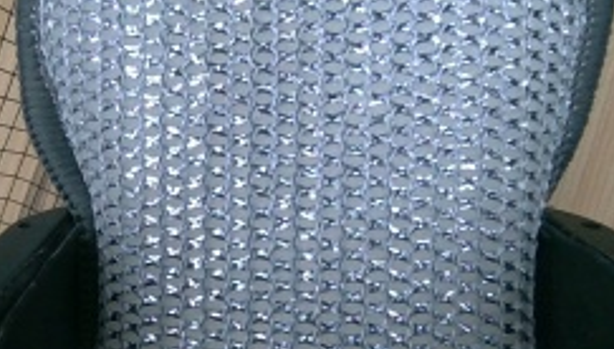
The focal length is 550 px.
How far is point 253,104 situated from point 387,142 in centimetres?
2.0

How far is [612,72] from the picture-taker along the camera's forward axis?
22.9 cm

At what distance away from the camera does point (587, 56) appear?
86 mm

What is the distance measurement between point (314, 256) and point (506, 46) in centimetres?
4.0

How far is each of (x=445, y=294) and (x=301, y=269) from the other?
0.021 metres

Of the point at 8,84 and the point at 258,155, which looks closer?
the point at 258,155

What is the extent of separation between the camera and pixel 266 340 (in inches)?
3.11

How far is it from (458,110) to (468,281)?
0.082ft

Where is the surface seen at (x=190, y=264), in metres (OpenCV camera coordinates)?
(-0.017, 0.013, 0.079)

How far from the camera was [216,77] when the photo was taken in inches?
3.09

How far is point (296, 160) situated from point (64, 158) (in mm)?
35

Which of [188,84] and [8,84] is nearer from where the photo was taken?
[188,84]

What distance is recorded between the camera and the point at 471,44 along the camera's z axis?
0.081 m

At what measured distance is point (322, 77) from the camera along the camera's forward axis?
80 millimetres

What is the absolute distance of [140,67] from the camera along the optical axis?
7.7cm

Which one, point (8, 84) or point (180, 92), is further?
point (8, 84)

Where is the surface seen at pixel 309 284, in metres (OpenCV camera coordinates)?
(0.000, 0.016, 0.080)

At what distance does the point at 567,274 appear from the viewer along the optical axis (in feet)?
0.270

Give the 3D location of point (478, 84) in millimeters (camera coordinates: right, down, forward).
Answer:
(24, -13, 82)

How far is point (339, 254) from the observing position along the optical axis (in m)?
0.080
